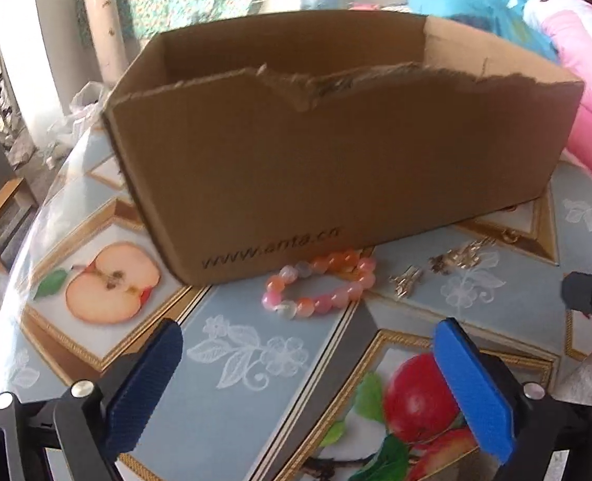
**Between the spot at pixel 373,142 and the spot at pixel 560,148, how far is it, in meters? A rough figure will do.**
Close to 0.18m.

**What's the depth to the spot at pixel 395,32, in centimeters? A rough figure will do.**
It's 29cm away.

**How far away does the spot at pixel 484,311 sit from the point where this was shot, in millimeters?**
Roughly 158mm.

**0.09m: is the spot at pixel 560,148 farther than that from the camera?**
yes

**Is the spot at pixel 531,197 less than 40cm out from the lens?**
yes

